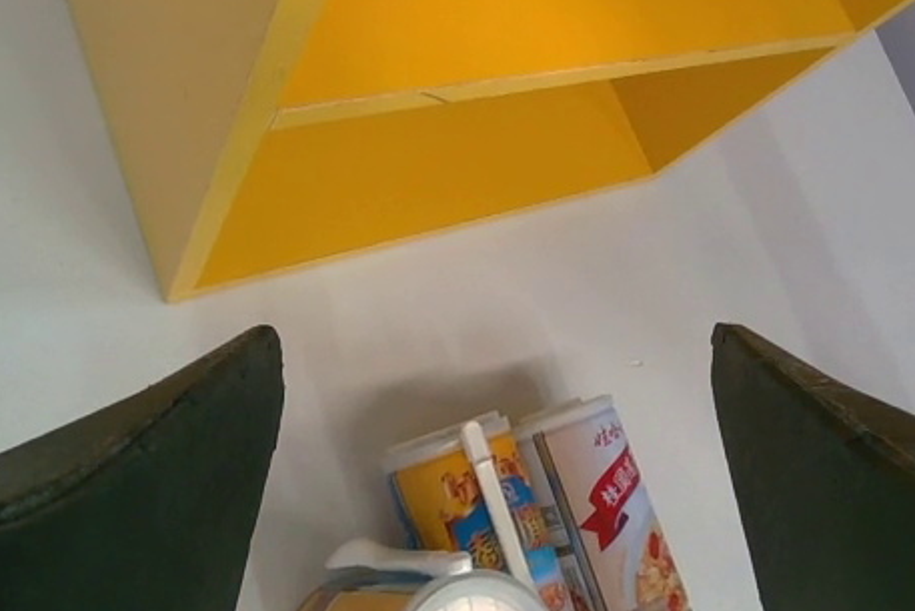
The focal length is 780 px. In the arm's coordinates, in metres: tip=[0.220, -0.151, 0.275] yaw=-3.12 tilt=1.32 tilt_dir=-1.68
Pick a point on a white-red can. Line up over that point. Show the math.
White-red can: pixel (623, 577)
Spot straight below the gripper: (242, 491)
Gap right in the picture: about 0.174 m
Gap up in the picture: about -0.040 m
Picture right, in the arm's axes = (cos(yaw), sin(yaw)) = (cos(-3.12), sin(-3.12)) = (-1.000, -0.022)
Picture up, in the arm's axes = (-sin(yaw), cos(yaw)) = (0.022, -1.000)
Move = gap right * picture right + gap up * picture up = 0.174 * (-1.000, -0.022) + (-0.040) * (0.022, -1.000) = (-0.175, 0.036) m
Target = tip + move = (0.220, -0.151) + (-0.175, 0.036) = (0.045, -0.115) m
Length of the move = sqrt((-0.175)^2 + 0.036^2) = 0.179 m
Already lined up (within 0.02 m)? 0.179 >= 0.02, so no
